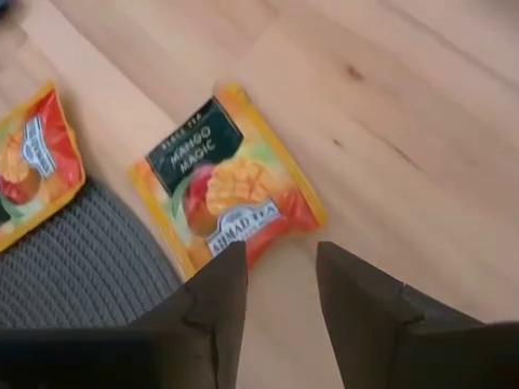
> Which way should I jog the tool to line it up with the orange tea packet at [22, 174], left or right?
left
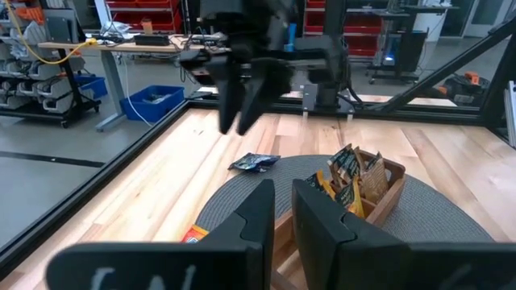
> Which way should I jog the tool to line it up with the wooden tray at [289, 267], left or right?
right
